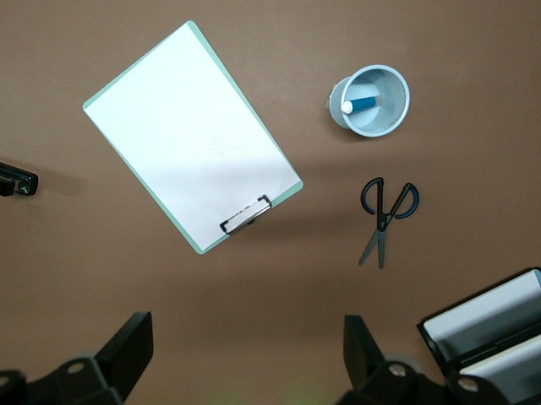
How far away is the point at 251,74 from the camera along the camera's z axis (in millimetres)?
503

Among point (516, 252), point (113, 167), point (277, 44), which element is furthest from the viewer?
point (516, 252)

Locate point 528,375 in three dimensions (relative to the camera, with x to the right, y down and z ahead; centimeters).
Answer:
(38.6, 25.8, 49.0)

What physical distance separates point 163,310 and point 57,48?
1.532 ft

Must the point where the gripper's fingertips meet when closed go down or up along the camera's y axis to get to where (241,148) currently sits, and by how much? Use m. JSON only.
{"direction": "up", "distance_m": 0.150}

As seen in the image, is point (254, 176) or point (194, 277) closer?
point (254, 176)

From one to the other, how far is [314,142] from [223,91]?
0.535 ft

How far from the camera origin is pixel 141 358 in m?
0.139

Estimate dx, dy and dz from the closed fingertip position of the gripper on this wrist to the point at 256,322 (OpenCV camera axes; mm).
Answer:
(-19, 162, 446)

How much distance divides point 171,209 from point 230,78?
23.6 centimetres

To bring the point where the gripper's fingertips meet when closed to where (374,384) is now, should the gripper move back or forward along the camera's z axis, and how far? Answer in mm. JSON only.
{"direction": "back", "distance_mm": 65}

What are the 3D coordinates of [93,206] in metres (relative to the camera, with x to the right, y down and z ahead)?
(-0.306, 0.004, 0.554)

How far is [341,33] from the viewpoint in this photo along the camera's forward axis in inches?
19.24

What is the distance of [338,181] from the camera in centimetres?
54.5

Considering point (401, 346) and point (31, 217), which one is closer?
point (31, 217)

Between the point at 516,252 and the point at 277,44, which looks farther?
the point at 516,252

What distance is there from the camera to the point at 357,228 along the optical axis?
22.21 inches

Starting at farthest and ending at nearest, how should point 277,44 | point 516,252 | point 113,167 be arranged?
point 516,252, point 113,167, point 277,44

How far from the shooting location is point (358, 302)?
1.965 ft

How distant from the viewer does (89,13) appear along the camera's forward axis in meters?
0.482

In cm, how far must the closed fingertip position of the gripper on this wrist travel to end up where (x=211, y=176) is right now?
40.1

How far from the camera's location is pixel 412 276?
0.586 metres

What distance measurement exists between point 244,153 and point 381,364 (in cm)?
45.0

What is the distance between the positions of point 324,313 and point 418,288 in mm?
176

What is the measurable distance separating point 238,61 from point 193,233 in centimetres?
29.0

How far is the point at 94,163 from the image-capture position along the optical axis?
53.7cm

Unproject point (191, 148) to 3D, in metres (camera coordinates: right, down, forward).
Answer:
(-0.131, -0.091, 0.529)
